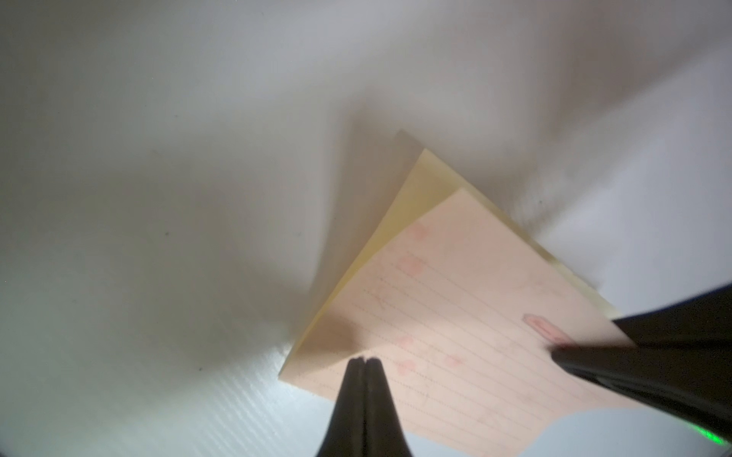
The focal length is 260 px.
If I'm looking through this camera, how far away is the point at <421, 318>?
112 mm

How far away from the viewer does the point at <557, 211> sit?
126 mm

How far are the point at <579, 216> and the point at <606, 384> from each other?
71 mm

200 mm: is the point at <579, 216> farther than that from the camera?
No

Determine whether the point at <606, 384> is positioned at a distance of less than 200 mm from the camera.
Yes

